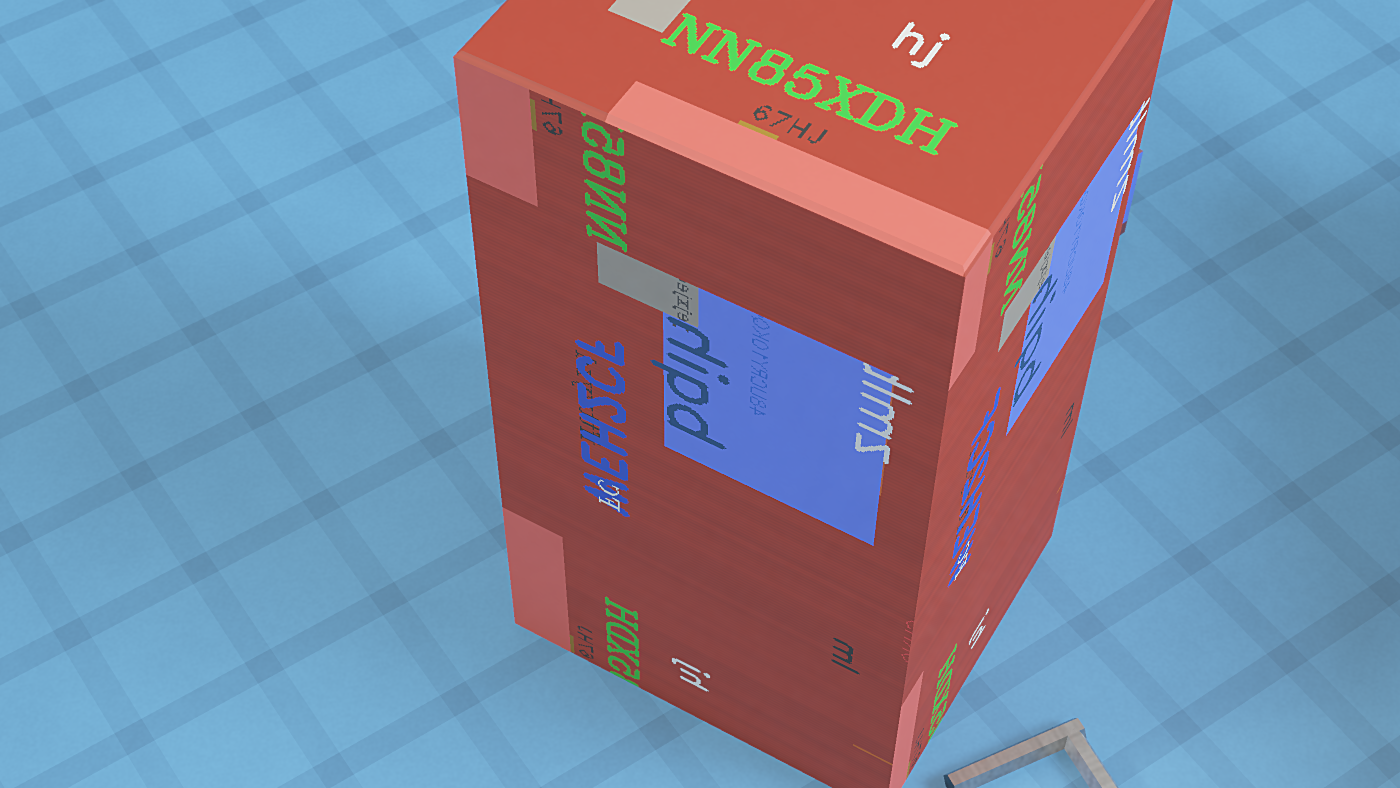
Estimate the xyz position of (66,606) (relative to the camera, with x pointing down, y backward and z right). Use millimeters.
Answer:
(36, -384, -107)

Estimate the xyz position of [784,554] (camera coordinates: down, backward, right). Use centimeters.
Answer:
(2.3, -32.0, 1.2)

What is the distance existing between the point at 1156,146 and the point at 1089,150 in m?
0.17

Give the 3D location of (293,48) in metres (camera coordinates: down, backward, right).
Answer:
(-0.071, -0.467, -0.084)

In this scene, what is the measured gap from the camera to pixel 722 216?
0.27 meters

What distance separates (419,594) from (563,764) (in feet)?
0.14

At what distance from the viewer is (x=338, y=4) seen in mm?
476

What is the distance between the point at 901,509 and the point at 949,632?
2.04 inches

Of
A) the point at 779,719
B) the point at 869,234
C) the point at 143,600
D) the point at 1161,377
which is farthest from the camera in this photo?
the point at 1161,377

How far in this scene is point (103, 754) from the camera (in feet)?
1.20

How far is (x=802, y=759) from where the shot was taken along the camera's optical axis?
361 mm

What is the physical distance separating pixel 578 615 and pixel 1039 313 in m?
0.10

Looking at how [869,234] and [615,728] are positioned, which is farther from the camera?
[615,728]

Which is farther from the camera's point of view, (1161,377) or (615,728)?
(1161,377)

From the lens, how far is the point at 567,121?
0.905 feet

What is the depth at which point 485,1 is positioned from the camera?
0.48 m

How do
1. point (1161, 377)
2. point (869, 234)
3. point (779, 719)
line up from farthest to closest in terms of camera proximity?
point (1161, 377), point (779, 719), point (869, 234)

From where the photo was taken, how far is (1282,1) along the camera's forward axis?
478 millimetres

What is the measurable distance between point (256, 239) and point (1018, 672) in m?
0.17

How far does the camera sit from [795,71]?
27.6cm

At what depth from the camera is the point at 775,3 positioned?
284mm
